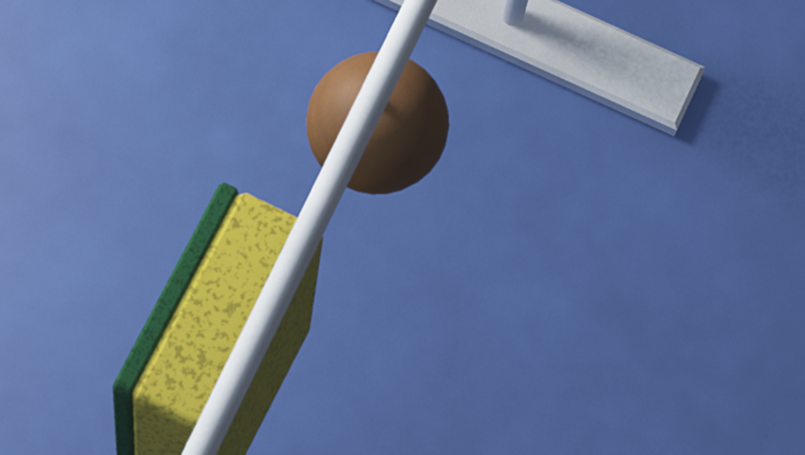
**Question:** What's the depth of the ball at pixel (396, 132) in this frame, in m?
**Answer:** 1.057 m

**Question:** In this picture, how far from the camera is the sponge at pixel (211, 330), in m?
**Answer:** 1.031 m

**Question:** Compute the depth of point (418, 200) in camera coordinates. Answer in m.
**Answer:** 1.460 m

**Question:** how far away is point (102, 408) from the camera in this shot
Answer in m.
**Answer:** 1.428 m

**Question:** Depth reading at point (506, 4), in m?
**Answer:** 1.456 m

**Question:** Let me know the depth of point (166, 327). Answer in m.
**Answer:** 1.032 m

**Question:** How much distance separates the camera from point (196, 368), in m?
**Answer:** 1.028 m

**Question:** Tell me if point (300, 343) is nearer to the camera than 0.8 m. Answer yes or no.
**Answer:** no

